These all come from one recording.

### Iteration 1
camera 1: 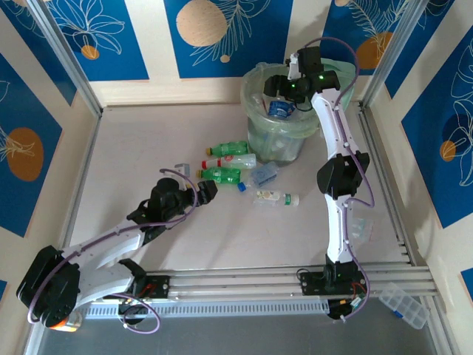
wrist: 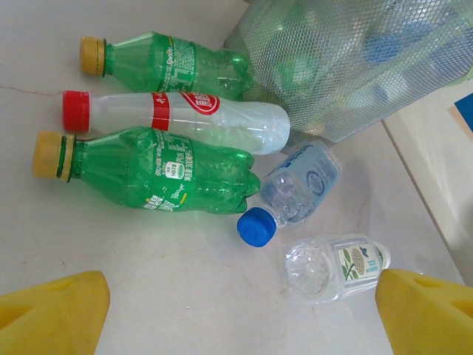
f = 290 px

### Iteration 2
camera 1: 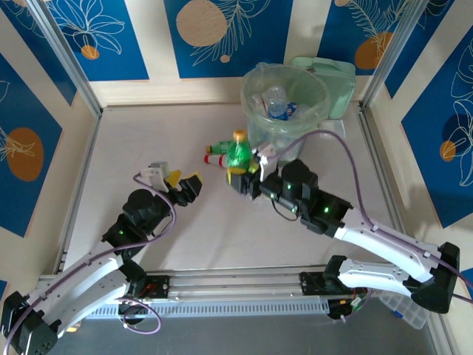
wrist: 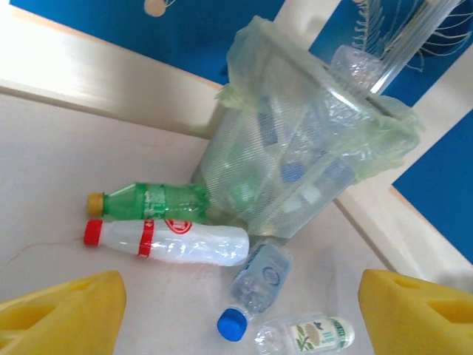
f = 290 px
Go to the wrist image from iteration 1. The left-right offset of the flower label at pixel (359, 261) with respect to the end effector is 11.3 cm right.
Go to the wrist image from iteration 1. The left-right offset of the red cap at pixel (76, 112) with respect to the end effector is 12.0 cm left.
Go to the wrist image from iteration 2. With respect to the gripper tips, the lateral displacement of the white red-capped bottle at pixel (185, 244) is 6.7 cm left.
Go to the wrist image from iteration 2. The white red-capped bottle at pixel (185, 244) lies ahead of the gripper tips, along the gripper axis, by 21.6 cm.
